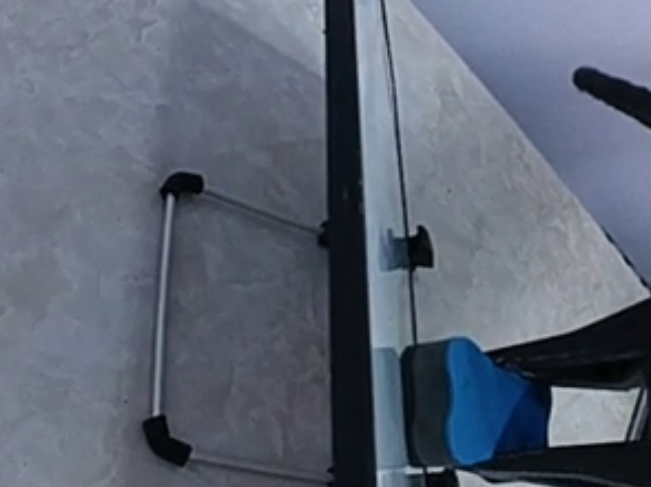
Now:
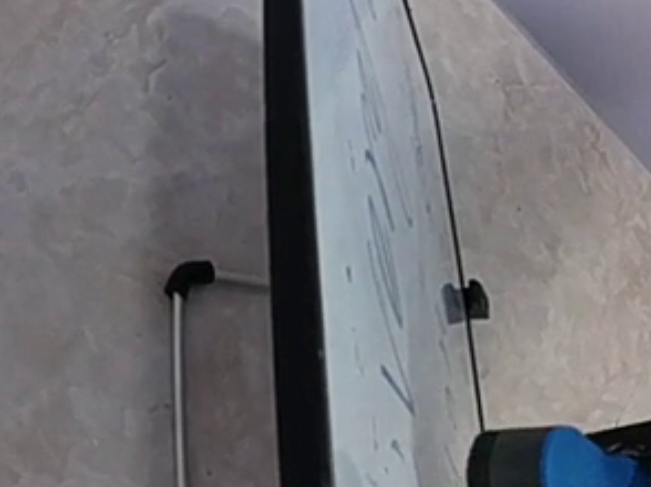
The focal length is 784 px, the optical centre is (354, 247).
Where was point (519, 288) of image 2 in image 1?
[446, 253]
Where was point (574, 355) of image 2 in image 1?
[495, 316]
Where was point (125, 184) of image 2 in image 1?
[116, 105]
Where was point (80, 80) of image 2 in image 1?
[86, 23]
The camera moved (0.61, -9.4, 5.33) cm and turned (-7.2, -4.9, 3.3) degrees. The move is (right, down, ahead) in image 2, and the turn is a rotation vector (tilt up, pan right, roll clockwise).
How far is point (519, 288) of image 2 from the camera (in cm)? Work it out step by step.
Same point in image 1: (446, 253)
Lens distortion: small
Corrected for the turn = (446, 253) rotated by (7.2, 4.9, -3.3) degrees = (513, 146)
Parallax in y = 146 − 288 = -142 px
Pixels from centre = 146 − 247 = -101 px
Depth = (focal length × move down − pixels from centre × move ahead) / parallax = (784 × (-9.4) − (-101) × 5.33) / (-142) = (-7369.6 − (-538.33)) / (-142) = -6831.27 / (-142) = 48.1 cm
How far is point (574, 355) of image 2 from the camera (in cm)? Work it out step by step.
Same point in image 1: (495, 316)
Lens distortion: too large to triangulate
Depth ≈ 47.3 cm
